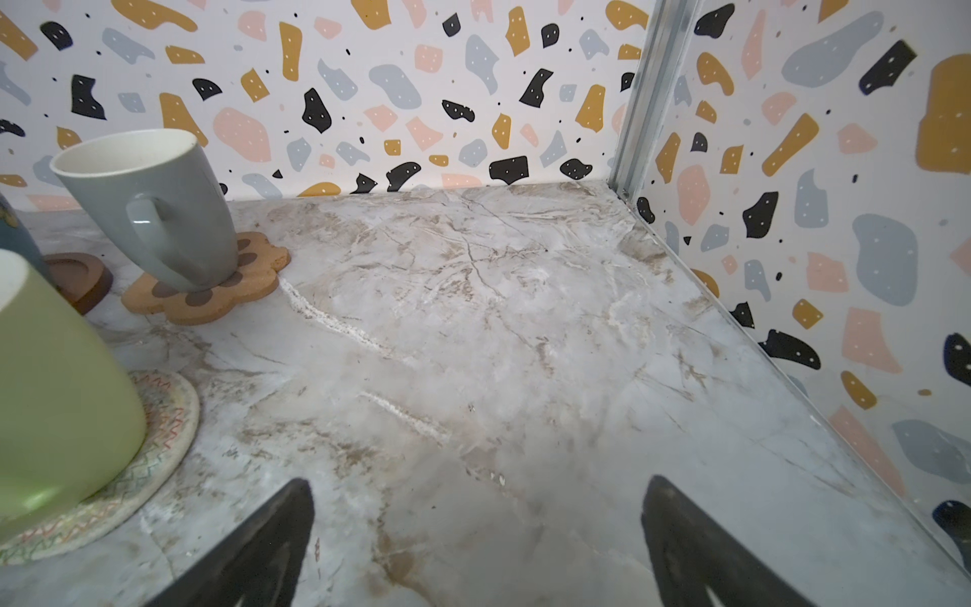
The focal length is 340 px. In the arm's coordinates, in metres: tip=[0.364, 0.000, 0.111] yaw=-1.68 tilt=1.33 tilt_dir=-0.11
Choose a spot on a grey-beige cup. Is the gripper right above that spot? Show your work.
Grey-beige cup: pixel (152, 210)
Spot straight below the gripper: (472, 588)
Gap right in the picture ≈ -0.198 m
Gap up in the picture ≈ 0.156 m
Picture right, in the arm's axes = (cos(yaw), sin(yaw)) = (cos(-1.68), sin(-1.68)) = (-0.109, -0.994)
Picture up, in the arm's axes = (-sin(yaw), cos(yaw)) = (0.994, -0.109)
Move = gap right × picture right + gap up × picture up = -0.198 × (-0.109, -0.994) + 0.156 × (0.994, -0.109) = (0.177, 0.180) m
Target = tip + move = (0.364, 0.000) + (0.177, 0.180) = (0.541, 0.180) m
Length of the move = √(0.177² + 0.180²) = 0.252 m
Lined up (within 0.02 m)? 0.252 ≥ 0.02, so no
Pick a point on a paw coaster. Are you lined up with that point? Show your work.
Paw coaster: pixel (211, 294)
Spot straight below the gripper: (472, 588)
Gap right in the picture ≈ -0.219 m
Gap up in the picture ≈ 0.182 m
Picture right, in the arm's axes = (cos(yaw), sin(yaw)) = (cos(-1.68), sin(-1.68)) = (-0.109, -0.994)
Picture up, in the arm's axes = (-sin(yaw), cos(yaw)) = (0.994, -0.109)
Move = gap right × picture right + gap up × picture up = -0.219 × (-0.109, -0.994) + 0.182 × (0.994, -0.109) = (0.205, 0.198) m
Target = tip + move = (0.364, 0.000) + (0.205, 0.198) = (0.569, 0.198) m
Length of the move = √(0.205² + 0.198²) = 0.285 m
Lined up (within 0.02 m)? 0.285 ≥ 0.02, so no
